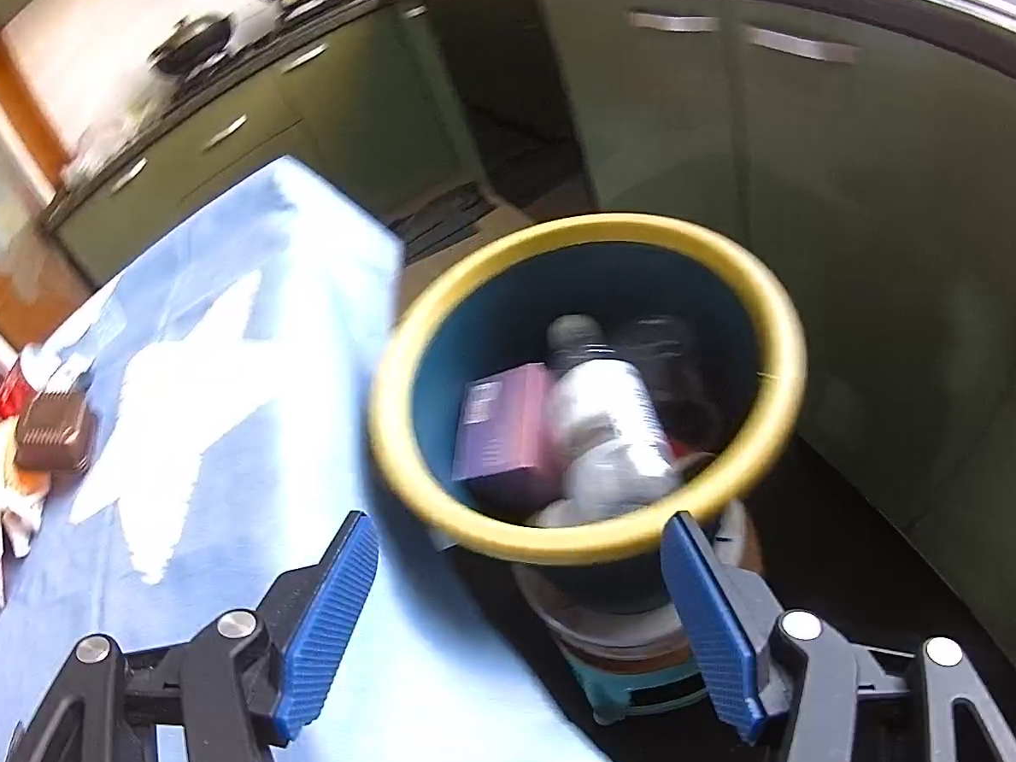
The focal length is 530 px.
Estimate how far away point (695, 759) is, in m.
0.596
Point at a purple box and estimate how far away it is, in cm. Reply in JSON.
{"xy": [507, 461], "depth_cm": 31.8}
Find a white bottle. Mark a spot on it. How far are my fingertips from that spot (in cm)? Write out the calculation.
Where the fingertips would meet: pixel (522, 536), depth ≈ 12.9 cm
White bottle: pixel (607, 430), depth ≈ 26.6 cm
Forward = object depth - fingertip depth = 26.6 - 12.9 = 13.7 cm
Right of the fingertips ≈ 4.4 cm
Down from the fingertips ≈ -1.7 cm
Distance = √(forward² + right² + down²) = √(13.7² + 4.4² + (-1.7)²) = 14.5 cm
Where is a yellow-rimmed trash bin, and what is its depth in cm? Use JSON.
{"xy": [616, 268], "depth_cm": 34.7}
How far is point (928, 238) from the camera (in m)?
0.370
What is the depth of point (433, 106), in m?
1.532
